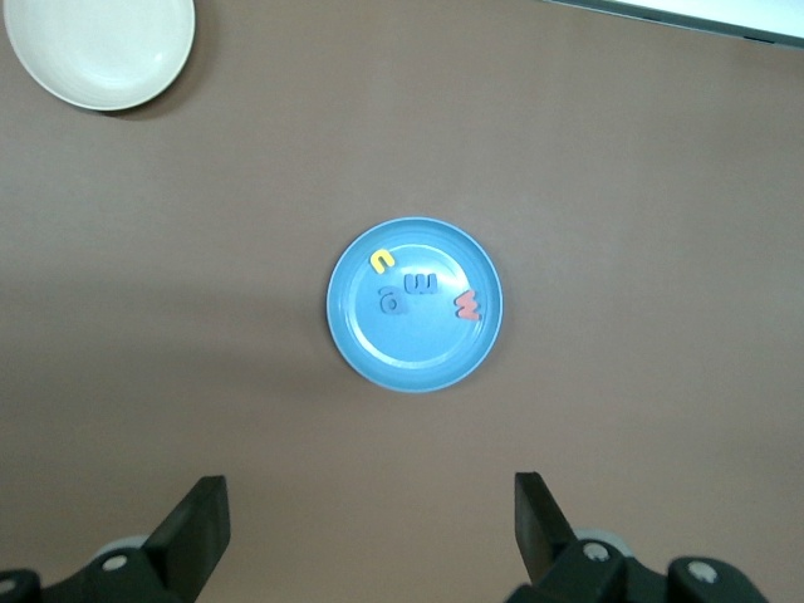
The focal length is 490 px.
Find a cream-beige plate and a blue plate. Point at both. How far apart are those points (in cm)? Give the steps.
Cream-beige plate: at (99, 44), depth ≈ 53.6 cm
Blue plate: at (405, 356), depth ≈ 56.5 cm
Gap in the image plane ≈ 48.8 cm
Depth gap = 56.5 - 53.6 = 2.9 cm
Total distance = √(gap in the image plane² + depth gap²) = √(48.8² + 2.9²) = 48.9 cm
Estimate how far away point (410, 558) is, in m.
0.593
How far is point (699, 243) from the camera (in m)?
0.572
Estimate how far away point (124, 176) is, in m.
0.551
